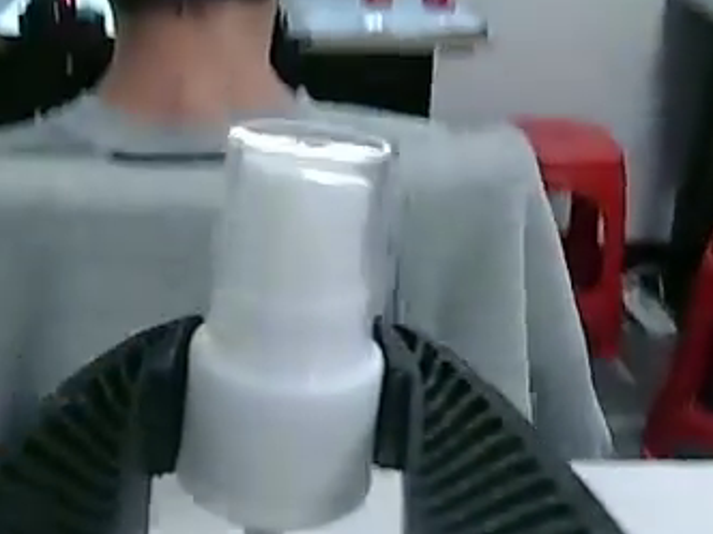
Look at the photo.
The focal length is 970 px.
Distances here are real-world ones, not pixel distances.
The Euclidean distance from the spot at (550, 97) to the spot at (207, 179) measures 213.3 cm.
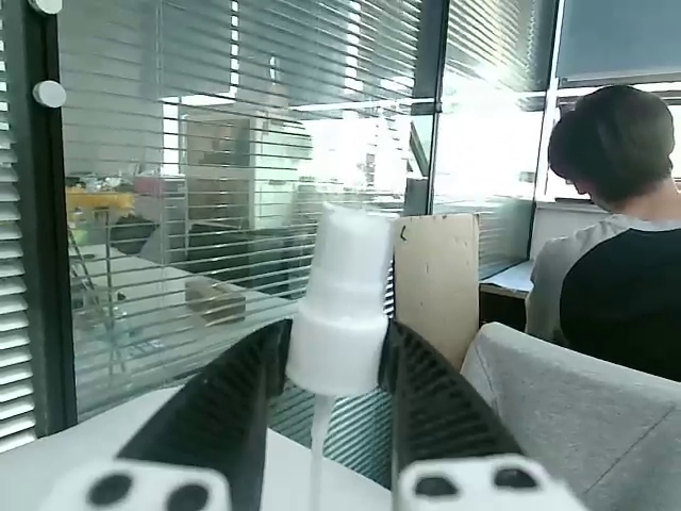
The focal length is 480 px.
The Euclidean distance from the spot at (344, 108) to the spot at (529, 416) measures 73.8 cm.
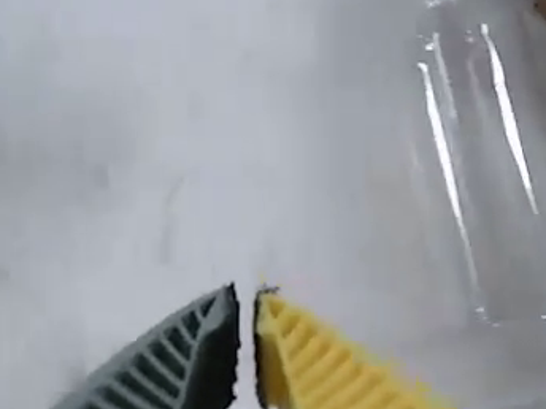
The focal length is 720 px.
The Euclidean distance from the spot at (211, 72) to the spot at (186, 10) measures 2.1 cm.
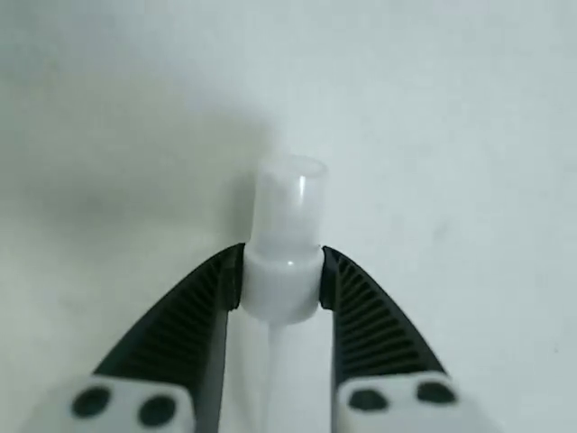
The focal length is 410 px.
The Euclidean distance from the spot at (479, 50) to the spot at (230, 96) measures 7.7 cm.
